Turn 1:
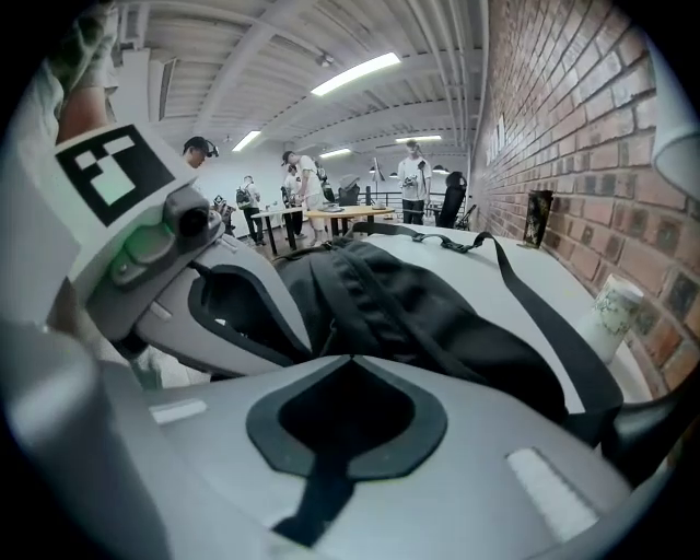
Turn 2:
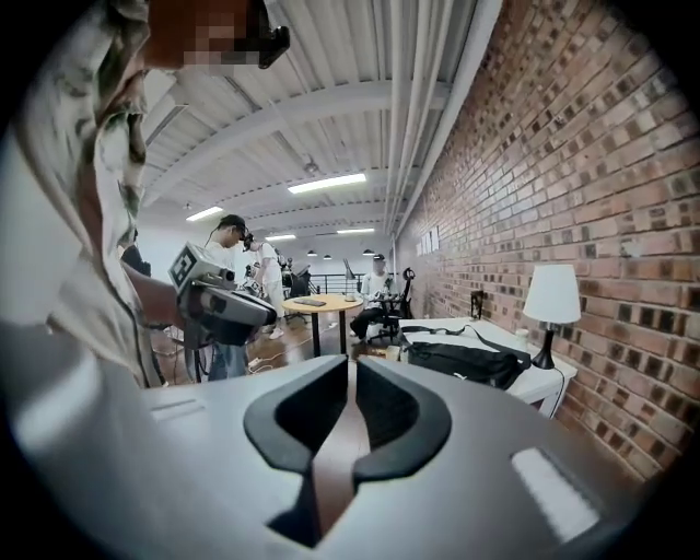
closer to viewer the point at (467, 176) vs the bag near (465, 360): bag near (465, 360)
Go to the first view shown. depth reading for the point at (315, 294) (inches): 6
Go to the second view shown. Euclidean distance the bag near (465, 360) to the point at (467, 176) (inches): 53
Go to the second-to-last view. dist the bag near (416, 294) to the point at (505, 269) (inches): 10
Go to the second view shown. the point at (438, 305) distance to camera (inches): 80
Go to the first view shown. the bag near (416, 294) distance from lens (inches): 5
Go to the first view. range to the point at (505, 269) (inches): 10
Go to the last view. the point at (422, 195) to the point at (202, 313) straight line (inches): 121
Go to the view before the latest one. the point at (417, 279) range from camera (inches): 6
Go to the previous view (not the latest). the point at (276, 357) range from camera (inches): 3
